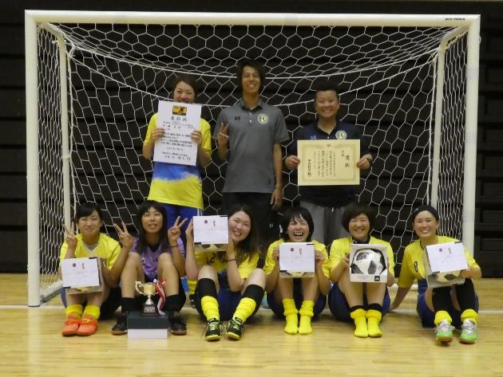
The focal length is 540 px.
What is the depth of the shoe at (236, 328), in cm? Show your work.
Edges: (236, 317), (236, 340)
Real size across the line of sight ~ 14.0 cm
Apparent size = 340 - 317 = 23 px
Distance from the camera = focal length * real size / apparent size = 540 * 14.0 / 23 = 328.7 cm
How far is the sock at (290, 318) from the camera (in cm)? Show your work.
Edges: (289, 298), (291, 334)
Real size across the line of sight ~ 23.1 cm
Apparent size = sqrt((291 - 289)**2 + (334 - 298)**2) = 36 px
Distance from the camera = focal length * real size / apparent size = 540 * 23.1 / 36 = 346.5 cm
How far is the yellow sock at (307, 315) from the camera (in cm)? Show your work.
Edges: (306, 300), (305, 334)
Real size across the line of sight ~ 21.6 cm
Apparent size = sqrt((306 - 305)**2 + (334 - 300)**2) = 34 px
Distance from the camera = focal length * real size / apparent size = 540 * 21.6 / 34 = 343.1 cm
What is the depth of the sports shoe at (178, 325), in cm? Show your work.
Edges: (177, 311), (177, 335)
Real size across the line of sight ~ 14.8 cm
Apparent size = 335 - 311 = 24 px
Distance from the camera = focal length * real size / apparent size = 540 * 14.8 / 24 = 333.0 cm
